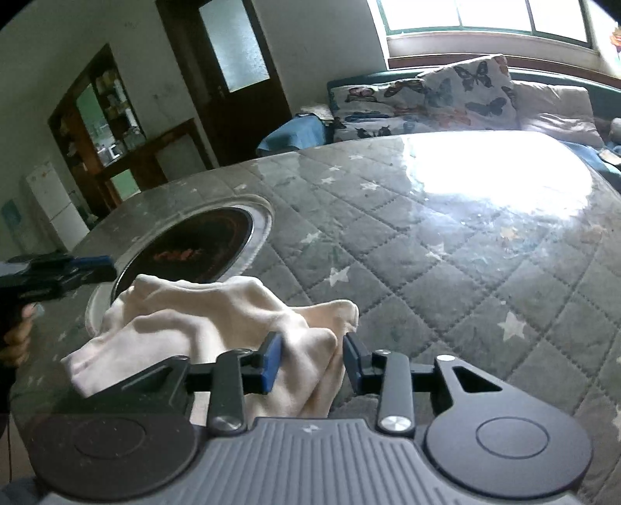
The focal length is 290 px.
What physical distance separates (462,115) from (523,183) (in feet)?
4.657

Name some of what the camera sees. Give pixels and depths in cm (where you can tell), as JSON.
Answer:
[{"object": "cream-coloured soft fabric garment", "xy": [202, 323], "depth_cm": 20.9}, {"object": "round dark glass inset", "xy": [194, 249]}, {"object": "grey quilted star-patterned table cover", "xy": [446, 272], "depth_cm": 21.1}]

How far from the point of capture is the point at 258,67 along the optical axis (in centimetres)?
213.7

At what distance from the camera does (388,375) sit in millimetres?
84

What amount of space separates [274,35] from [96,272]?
216.0cm

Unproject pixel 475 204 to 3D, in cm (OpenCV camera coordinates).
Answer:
(17.3, -7.1, 26.6)

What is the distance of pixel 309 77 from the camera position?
173.6 cm

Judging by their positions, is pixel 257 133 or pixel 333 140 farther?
pixel 257 133

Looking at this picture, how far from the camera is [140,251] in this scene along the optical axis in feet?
1.421

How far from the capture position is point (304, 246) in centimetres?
29.4

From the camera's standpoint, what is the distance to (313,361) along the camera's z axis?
15.7cm

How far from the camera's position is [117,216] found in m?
0.698

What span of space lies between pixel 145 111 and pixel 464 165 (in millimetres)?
3143

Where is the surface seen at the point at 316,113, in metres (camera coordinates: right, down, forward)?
(0.022, -0.948, 1.558)

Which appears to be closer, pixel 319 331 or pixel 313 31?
pixel 319 331

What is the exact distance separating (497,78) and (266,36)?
1.595 metres

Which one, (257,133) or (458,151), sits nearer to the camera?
(458,151)

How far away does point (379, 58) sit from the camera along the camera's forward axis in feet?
4.941
